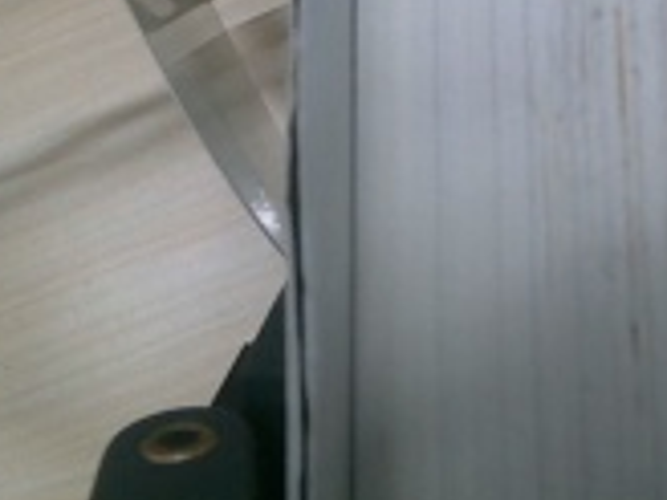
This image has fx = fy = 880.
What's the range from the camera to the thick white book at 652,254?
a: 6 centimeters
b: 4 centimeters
a
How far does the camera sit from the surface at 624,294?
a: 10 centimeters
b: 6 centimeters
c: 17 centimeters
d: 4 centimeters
b
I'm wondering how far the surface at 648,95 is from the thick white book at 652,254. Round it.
1 centimeter.
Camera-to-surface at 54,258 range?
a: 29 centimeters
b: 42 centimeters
a
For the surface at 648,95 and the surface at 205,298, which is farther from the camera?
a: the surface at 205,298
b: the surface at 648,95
a
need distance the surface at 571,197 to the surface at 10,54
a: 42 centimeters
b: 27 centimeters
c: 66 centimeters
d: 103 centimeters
b
